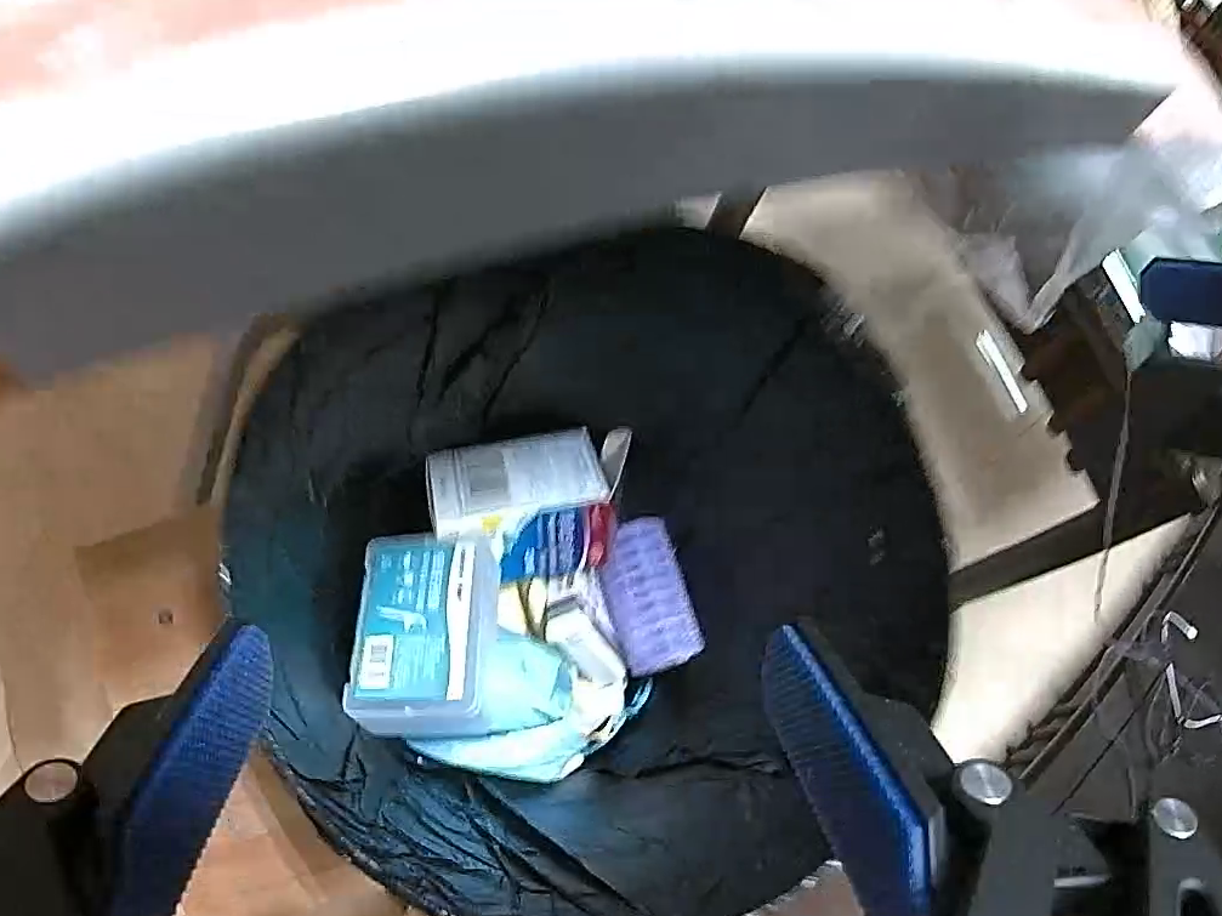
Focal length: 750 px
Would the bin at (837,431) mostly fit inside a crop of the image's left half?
no
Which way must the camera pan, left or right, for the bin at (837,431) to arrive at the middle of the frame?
right
